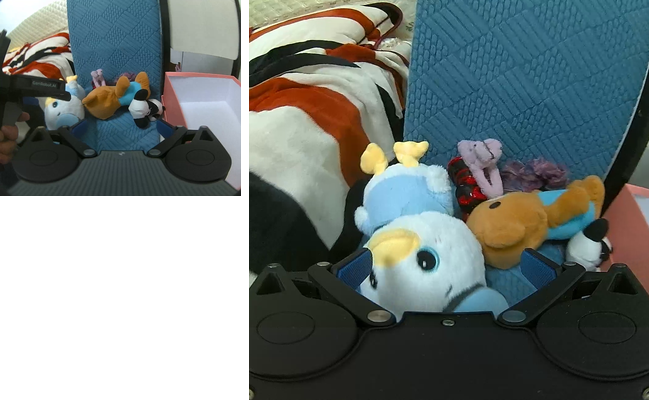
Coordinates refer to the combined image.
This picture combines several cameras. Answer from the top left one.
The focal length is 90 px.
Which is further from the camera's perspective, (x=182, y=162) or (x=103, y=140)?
(x=103, y=140)

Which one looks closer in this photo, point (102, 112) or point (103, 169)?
point (103, 169)

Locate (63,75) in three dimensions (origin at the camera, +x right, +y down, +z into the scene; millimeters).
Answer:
(-254, -106, 359)

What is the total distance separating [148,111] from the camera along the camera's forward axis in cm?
22.6

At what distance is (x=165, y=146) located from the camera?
0.201 feet

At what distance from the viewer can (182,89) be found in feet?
0.760

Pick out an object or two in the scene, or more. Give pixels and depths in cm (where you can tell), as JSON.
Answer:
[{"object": "panda plush", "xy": [144, 111], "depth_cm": 21.8}, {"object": "brown plush", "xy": [105, 102], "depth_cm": 23.7}, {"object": "pink box", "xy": [172, 105]}, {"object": "small lilac toy", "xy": [98, 76]}]

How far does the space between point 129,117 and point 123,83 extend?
0.099 metres

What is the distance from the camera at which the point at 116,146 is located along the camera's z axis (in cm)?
19.4

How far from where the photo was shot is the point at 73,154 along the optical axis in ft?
0.172

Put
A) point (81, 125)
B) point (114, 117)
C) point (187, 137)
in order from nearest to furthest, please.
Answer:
point (187, 137) < point (81, 125) < point (114, 117)

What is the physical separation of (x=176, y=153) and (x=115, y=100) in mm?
203

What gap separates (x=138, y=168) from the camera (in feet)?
0.146

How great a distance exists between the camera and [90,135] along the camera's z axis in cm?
22.6

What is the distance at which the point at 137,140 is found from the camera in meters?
0.203

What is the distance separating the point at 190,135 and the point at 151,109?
0.157 metres

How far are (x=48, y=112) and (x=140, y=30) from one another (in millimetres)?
348

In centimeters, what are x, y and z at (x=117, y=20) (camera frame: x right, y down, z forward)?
(-0.6, -24.5, 21.7)
